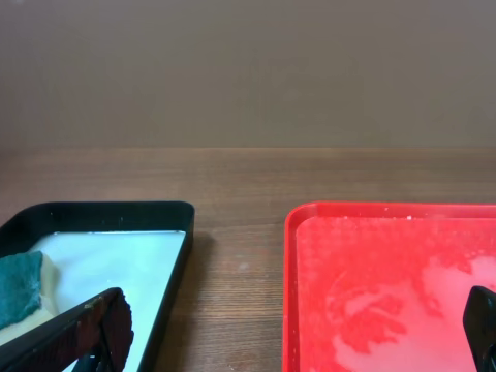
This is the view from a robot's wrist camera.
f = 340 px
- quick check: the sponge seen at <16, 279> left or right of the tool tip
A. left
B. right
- A
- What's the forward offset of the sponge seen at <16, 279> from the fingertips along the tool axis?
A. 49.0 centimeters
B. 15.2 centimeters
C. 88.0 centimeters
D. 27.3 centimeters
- B
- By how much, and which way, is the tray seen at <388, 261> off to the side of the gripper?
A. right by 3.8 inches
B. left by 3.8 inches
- A
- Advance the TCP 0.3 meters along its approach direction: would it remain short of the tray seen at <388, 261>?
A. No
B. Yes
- A
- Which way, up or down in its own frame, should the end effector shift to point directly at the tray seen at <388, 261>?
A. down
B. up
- A
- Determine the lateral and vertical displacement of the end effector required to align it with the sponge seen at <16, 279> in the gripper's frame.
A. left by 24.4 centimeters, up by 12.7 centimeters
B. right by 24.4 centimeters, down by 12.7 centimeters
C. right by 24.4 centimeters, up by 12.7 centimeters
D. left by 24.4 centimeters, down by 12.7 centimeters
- D
